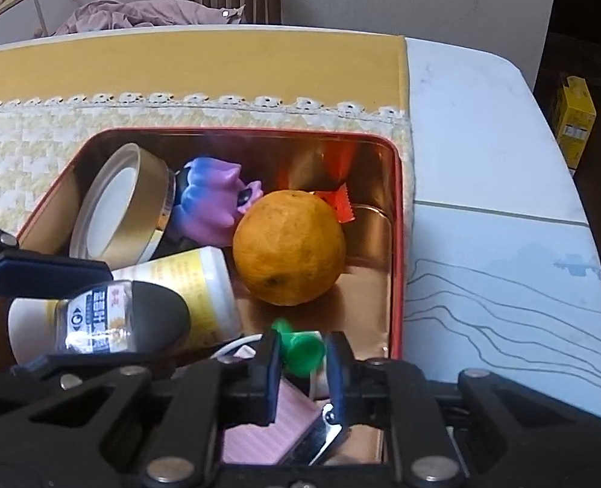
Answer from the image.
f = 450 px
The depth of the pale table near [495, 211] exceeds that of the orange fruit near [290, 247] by 3.4 inches.
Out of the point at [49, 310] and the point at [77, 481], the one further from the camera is the point at [49, 310].
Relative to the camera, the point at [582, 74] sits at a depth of 74.4 inches.
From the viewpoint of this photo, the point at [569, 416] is 2.7 inches away.
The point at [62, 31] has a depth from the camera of 36.5 inches.
